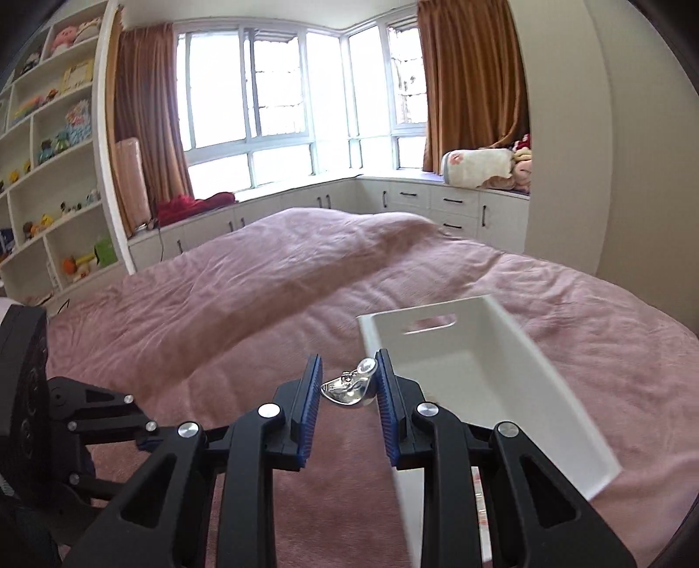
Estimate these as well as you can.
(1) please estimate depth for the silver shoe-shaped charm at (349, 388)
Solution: 4.4 inches
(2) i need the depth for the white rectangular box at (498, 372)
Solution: 11.9 inches
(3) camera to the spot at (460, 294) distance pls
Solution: 20.2 inches
